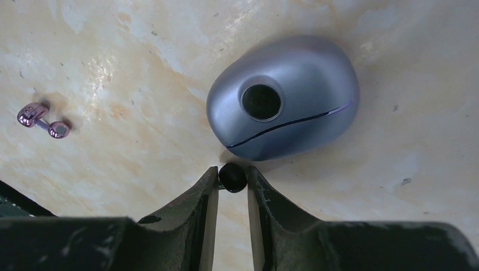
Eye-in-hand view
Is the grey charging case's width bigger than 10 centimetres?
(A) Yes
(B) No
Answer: B
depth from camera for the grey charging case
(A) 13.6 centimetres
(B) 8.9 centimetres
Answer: B
